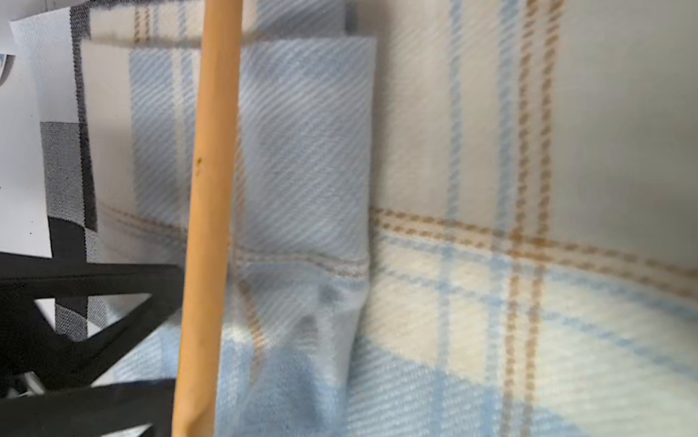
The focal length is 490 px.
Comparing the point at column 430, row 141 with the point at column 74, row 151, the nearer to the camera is the point at column 430, row 141.
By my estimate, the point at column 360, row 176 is 15 centimeters from the camera.
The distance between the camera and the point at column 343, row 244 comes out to 16 centimeters.
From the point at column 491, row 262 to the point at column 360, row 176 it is 4 centimeters.
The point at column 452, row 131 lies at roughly 15 centimeters from the camera.
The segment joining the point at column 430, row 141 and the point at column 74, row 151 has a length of 29 centimeters.
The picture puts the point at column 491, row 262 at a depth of 15 centimeters.
